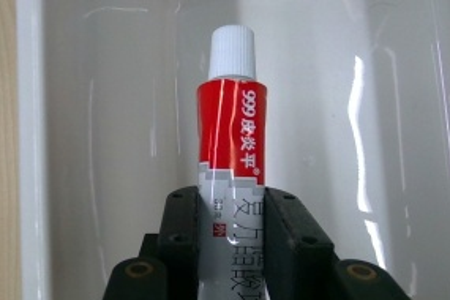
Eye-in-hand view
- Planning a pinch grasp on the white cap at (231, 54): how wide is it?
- 0.5 inches
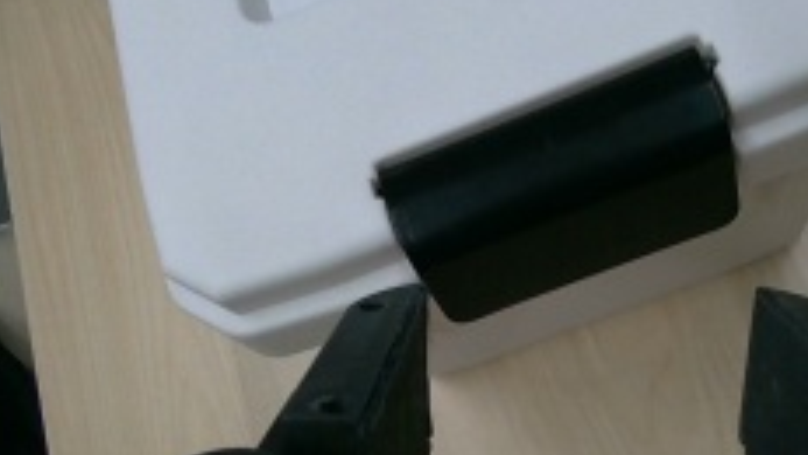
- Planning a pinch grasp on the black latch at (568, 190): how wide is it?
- 1.4 inches
